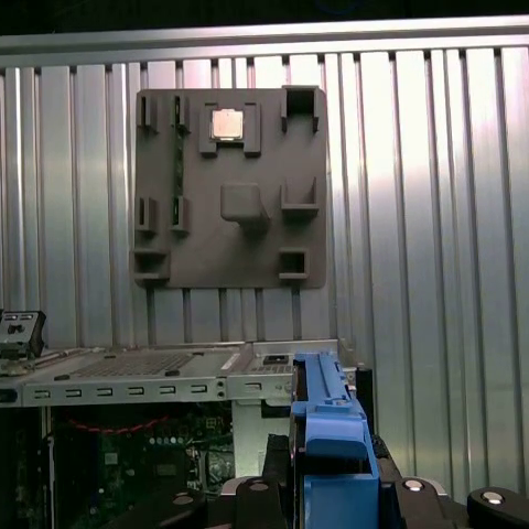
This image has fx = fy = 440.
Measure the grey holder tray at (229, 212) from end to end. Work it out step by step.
Real span ≈ 21.3 cm
Edge pixels: (229, 287), (231, 90)
Span in pixels = √((231 − 229)² + (287 − 90)²) = 197 px
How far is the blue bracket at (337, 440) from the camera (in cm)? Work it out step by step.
Real span ≈ 1.9 cm
Edge pixels: (305, 444), (370, 437)
Span in pixels = √((370 − 305)² + (444 − 437)²) = 65 px
Distance = focal length × real span ÷ span in pixels = 440 × 1.9 ÷ 65 = 12.9 cm
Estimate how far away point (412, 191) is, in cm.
47.9
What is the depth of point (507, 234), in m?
0.478
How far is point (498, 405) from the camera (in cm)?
47.2
